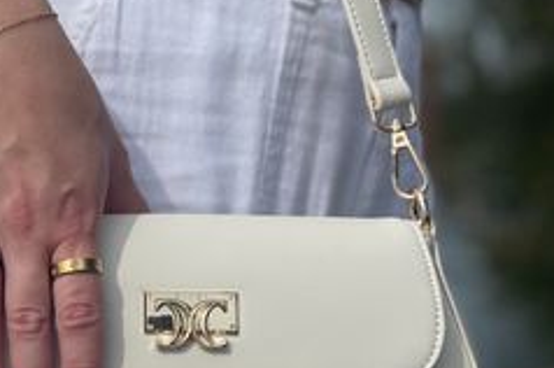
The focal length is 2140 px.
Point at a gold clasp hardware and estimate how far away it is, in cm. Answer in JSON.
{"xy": [410, 175], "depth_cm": 93.8}
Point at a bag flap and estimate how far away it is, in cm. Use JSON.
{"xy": [254, 306], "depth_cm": 87.2}
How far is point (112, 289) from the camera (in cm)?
85.5
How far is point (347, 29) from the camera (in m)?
0.915
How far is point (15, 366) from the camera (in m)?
0.836
